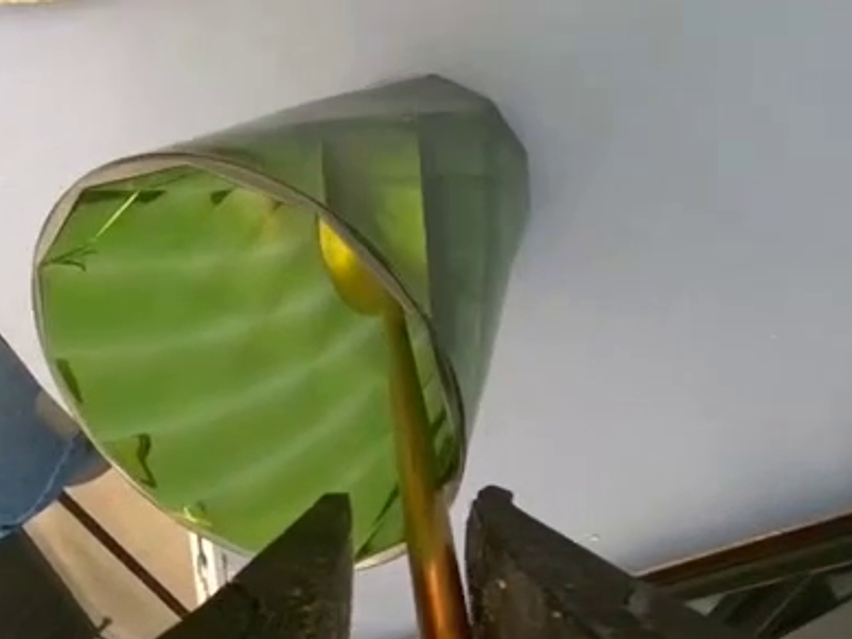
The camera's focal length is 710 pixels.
Does the green cup seen at column 270, row 329 sit on the left-hand side of the gripper in this picture? Yes or no?
Answer:
Yes
In this picture, how far from the camera is the green cup seen at column 270, row 329? Answer in a sentence.
Answer:
In camera coordinates, the green cup seen at column 270, row 329 has a depth of 18.5cm.
